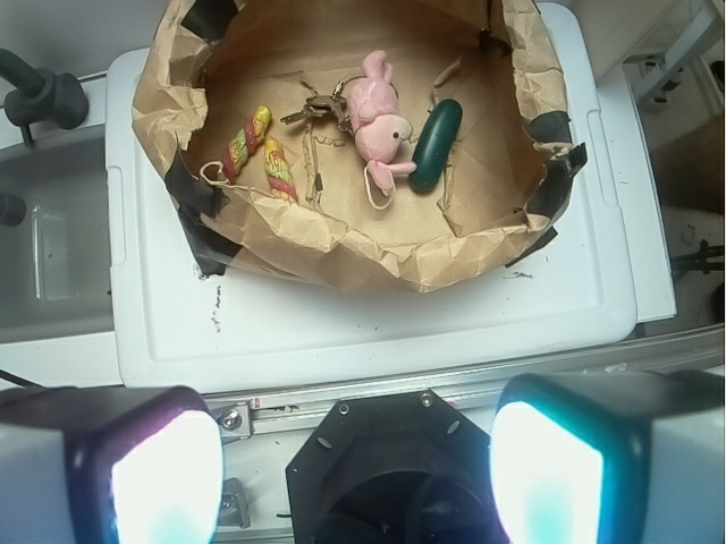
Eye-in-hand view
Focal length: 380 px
> In this picture, how far from the camera is point (263, 205)?
A) 35.7 centimeters
B) 67.2 centimeters
C) 126.3 centimeters
D) 19.0 centimeters
D
> In this picture, how far from the camera is point (430, 315)?
A) 115.4 centimeters
B) 28.5 centimeters
C) 57.3 centimeters
B
> In this picture, how far from the camera is point (530, 115)?
A) 34.4 centimeters
B) 12.2 centimeters
C) 57.9 centimeters
D) 20.5 centimeters
D
